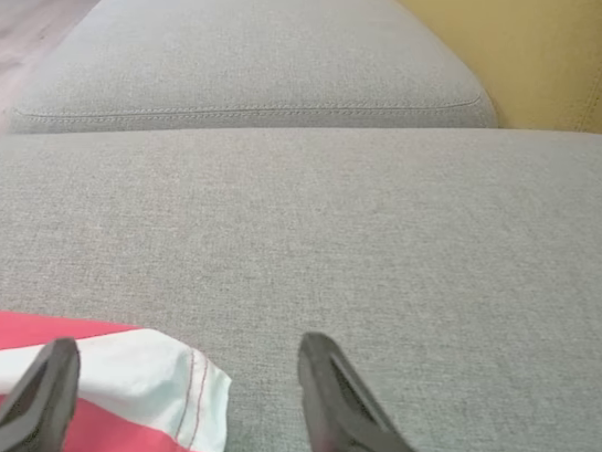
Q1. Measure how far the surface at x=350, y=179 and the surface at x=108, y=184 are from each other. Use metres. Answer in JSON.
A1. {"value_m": 0.146}

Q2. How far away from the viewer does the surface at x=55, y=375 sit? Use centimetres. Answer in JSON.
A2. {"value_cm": 8.6}

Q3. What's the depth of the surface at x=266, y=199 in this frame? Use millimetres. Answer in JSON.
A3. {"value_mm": 318}

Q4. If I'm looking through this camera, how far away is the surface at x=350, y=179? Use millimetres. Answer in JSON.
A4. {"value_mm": 350}

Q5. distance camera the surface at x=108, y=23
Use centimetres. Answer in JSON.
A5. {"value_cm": 78.7}

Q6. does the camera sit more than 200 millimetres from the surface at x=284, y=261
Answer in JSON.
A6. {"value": true}

